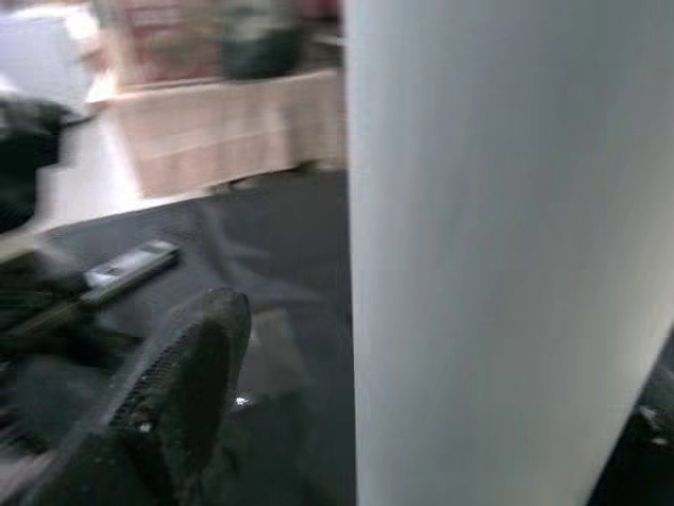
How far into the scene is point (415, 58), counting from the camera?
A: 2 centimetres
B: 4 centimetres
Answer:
B
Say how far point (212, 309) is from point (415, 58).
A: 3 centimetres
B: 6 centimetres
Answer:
B
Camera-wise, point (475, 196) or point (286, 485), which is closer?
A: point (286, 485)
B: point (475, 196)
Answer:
B
